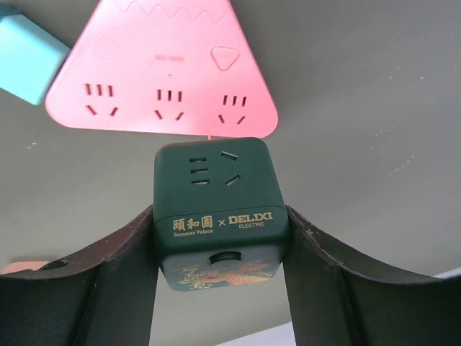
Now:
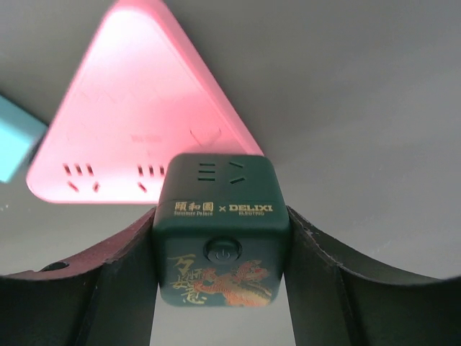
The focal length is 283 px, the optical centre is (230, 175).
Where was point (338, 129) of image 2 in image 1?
[353, 28]
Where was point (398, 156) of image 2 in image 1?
[414, 55]
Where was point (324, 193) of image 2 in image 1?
[344, 104]
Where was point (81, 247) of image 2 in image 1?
[109, 187]
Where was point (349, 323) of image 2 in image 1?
on the gripper
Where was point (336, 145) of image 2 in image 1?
[352, 48]
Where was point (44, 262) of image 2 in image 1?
[74, 208]
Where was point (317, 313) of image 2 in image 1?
on the gripper
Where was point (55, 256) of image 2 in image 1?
[84, 200]
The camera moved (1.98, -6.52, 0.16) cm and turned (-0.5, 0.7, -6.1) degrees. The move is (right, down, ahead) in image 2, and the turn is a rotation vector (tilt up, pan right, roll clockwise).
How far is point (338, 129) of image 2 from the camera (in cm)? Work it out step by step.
Same point in image 1: (353, 28)
Lens distortion: small
Corrected for the turn = (353, 28) rotated by (0.5, -0.7, 6.1) degrees = (364, 39)
Disparity in y = 39 − 129 = -90 px
Pixels from centre = 39 − 175 = -136 px
Depth = (focal length × move down − pixels from centre × move ahead) / disparity = (283 × (-6.52) − (-136) × 0.16) / (-90) = (-1845.16 − (-21.76)) / (-90) = -1823.4 / (-90) = 20.3 cm
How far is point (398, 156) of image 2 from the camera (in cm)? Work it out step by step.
Same point in image 1: (414, 55)
Lens distortion: small
Corrected for the turn = (414, 55) rotated by (0.5, -0.7, 6.1) degrees = (421, 73)
Disparity in y = 73 − 156 = -83 px
Pixels from centre = 73 − 175 = -102 px
Depth = (focal length × move down − pixels from centre × move ahead) / disparity = (283 × (-6.52) − (-102) × 0.16) / (-83) = (-1845.16 − (-16.32)) / (-83) = -1828.84 / (-83) = 22.0 cm
